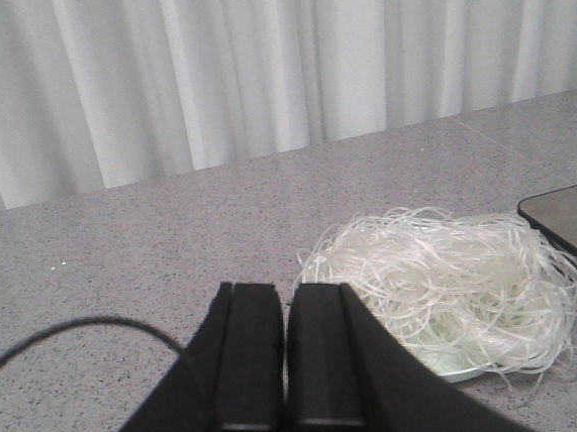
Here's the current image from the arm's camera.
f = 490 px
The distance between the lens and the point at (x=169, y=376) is 8 cm.
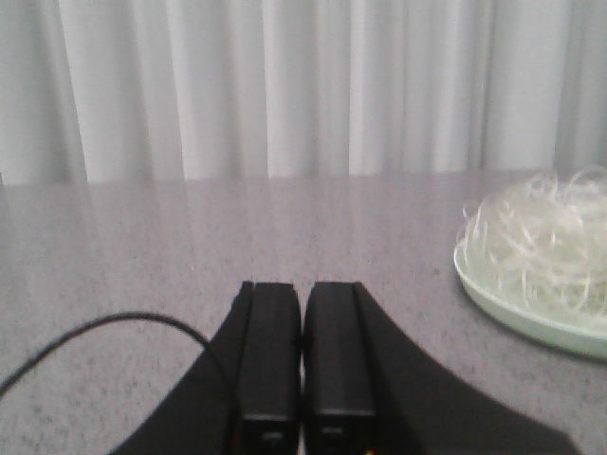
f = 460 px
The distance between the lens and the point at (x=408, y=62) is 70 cm.
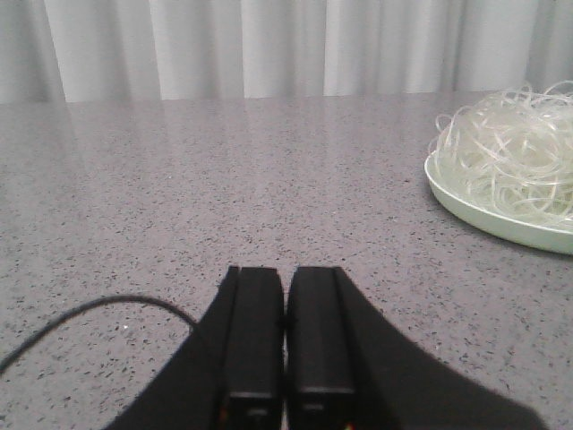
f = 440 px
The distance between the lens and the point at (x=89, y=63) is 68 cm.
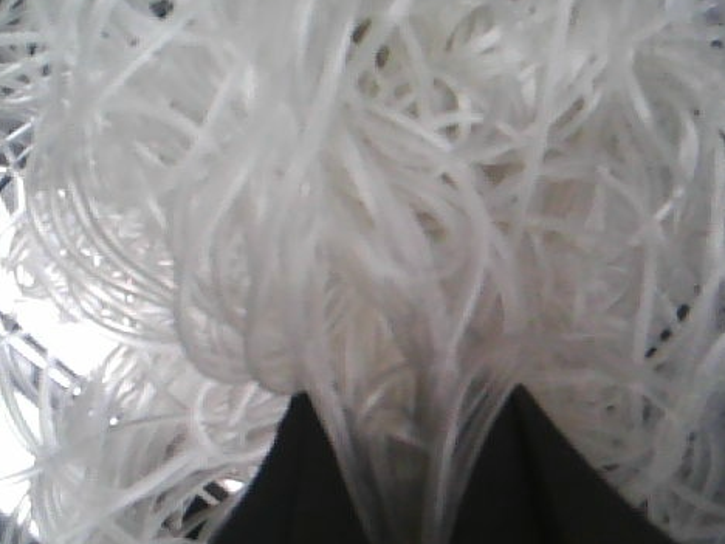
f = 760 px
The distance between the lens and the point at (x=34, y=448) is 17 cm.
